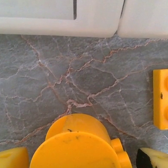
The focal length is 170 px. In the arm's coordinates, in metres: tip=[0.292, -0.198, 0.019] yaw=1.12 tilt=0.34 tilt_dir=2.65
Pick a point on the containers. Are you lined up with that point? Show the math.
Containers: pixel (28, 25)
Where the gripper would land: (79, 157)
Offset right in the picture ≈ -0.018 m
Offset up in the picture ≈ 0.065 m
Picture right, in the arm's axes = (cos(yaw), sin(yaw)) = (cos(1.12), sin(1.12)) = (0.436, 0.900)
Picture up, in the arm's axes = (-sin(yaw), cos(yaw)) = (-0.900, 0.436)
Move = offset right * picture right + offset up * picture up = -0.018 * (0.436, 0.900) + 0.065 * (-0.900, 0.436) = (-0.066, 0.012) m
Goal = tip + move = (0.292, -0.198) + (-0.066, 0.012) = (0.226, -0.186) m
Length of the move = sqrt((-0.066)^2 + 0.012^2) = 0.067 m
Lined up (within 0.02 m)? 0.067 >= 0.02, so no
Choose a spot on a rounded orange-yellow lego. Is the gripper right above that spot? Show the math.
Rounded orange-yellow lego: pixel (73, 139)
Where the gripper would land: (79, 157)
Offset right in the picture ≈ -0.002 m
Offset up in the picture ≈ 0.020 m
Picture right, in the arm's axes = (cos(yaw), sin(yaw)) = (cos(1.12), sin(1.12)) = (0.436, 0.900)
Picture up, in the arm's axes = (-sin(yaw), cos(yaw)) = (-0.900, 0.436)
Move = offset right * picture right + offset up * picture up = -0.002 * (0.436, 0.900) + 0.020 * (-0.900, 0.436) = (-0.019, 0.007) m
Goal = tip + move = (0.292, -0.198) + (-0.019, 0.007) = (0.273, -0.191) m
Length of the move = sqrt((-0.019)^2 + 0.007^2) = 0.02025 m
Lined up (within 0.02 m)? 0.02025 >= 0.02, so no
